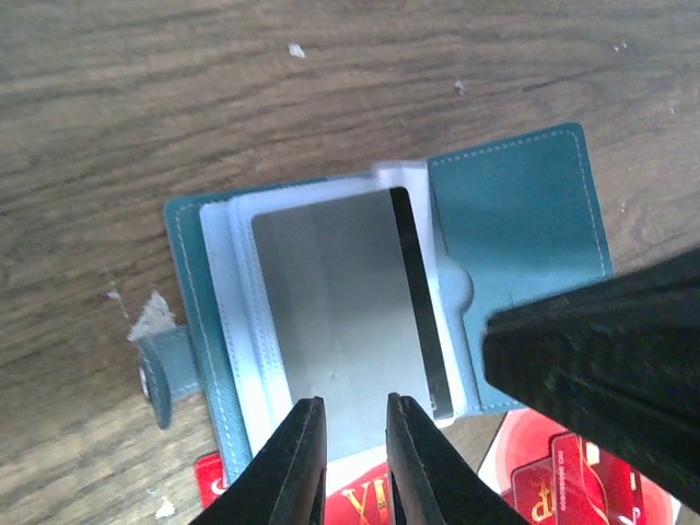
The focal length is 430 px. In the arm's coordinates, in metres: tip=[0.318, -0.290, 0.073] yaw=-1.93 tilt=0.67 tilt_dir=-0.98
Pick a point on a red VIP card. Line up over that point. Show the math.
Red VIP card: at (531, 480)
Where the gripper would land: (293, 385)
Offset right in the image ~ 0.116 m
Offset up in the image ~ -0.055 m
Image right, in the arm's axes = (cos(yaw), sin(yaw)) = (cos(-1.93), sin(-1.93)) = (-0.352, -0.936)
Image up, in the arm's axes = (-sin(yaw), cos(yaw)) = (0.936, -0.352)
Move = offset right * image right + offset up * image up = 0.116 * (-0.352, -0.936) + (-0.055) * (0.936, -0.352) = (-0.092, -0.089) m
Goal = tip + move = (0.318, -0.290) + (-0.092, -0.089) = (0.226, -0.379) m
Length of the move = sqrt((-0.092)**2 + (-0.089)**2) = 0.128 m
Lined up to begin with (within 0.02 m)? 0.128 >= 0.02, so no
